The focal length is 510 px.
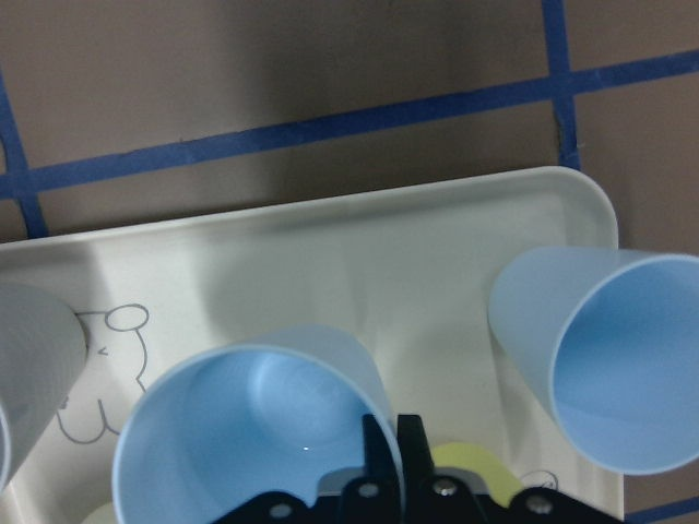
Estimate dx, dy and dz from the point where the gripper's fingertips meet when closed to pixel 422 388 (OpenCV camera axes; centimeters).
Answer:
(2.2, 0.3, 8.8)

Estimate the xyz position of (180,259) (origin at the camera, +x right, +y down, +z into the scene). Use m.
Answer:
(-0.076, -0.002, 0.224)

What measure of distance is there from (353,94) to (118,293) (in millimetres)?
137

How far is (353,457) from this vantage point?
8.10 inches

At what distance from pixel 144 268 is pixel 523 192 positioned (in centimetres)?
17.6

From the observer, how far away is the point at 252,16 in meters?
0.21

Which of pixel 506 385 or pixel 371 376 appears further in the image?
pixel 506 385

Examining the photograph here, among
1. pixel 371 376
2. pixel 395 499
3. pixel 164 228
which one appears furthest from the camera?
pixel 164 228

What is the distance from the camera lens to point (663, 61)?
0.765 feet

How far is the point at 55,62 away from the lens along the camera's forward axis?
0.21 m

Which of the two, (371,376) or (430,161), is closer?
(371,376)

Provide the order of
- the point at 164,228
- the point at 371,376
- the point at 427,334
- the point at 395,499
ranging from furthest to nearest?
the point at 427,334
the point at 164,228
the point at 371,376
the point at 395,499

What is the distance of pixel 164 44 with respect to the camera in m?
0.21

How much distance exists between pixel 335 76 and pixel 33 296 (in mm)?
158

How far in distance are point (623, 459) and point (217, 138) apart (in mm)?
201

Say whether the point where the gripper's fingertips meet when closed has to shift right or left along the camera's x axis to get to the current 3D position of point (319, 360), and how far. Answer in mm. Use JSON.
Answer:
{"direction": "left", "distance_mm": 22}

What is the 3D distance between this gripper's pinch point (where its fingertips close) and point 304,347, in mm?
42

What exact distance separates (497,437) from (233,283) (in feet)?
0.50

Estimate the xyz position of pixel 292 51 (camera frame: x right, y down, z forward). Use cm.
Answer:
(-2.6, -9.1, 21.6)

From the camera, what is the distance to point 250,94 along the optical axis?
0.22 metres

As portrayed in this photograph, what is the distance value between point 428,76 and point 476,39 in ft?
0.09

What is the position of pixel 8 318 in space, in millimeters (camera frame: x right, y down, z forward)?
(-124, 19, 181)

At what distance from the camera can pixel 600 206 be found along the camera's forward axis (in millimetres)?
234

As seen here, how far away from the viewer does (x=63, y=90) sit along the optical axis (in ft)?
0.69

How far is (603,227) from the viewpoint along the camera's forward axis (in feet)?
0.78

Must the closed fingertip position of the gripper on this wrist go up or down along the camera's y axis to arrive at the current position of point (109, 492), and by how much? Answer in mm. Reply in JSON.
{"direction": "down", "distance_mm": 54}

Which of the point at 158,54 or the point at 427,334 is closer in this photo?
the point at 158,54
